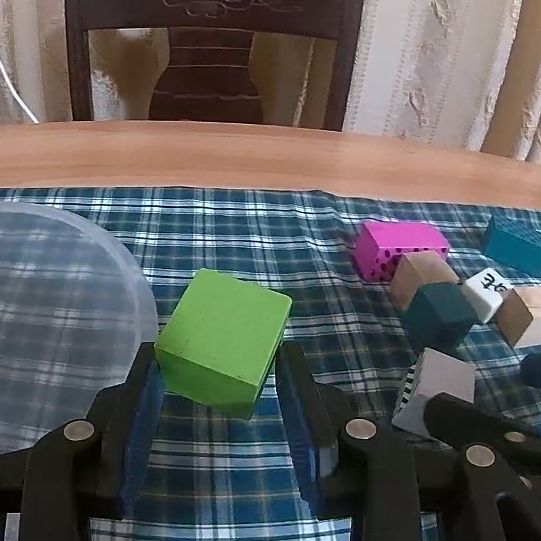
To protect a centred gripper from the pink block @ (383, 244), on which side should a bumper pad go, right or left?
right

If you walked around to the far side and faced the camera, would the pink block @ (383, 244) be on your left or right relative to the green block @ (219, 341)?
left

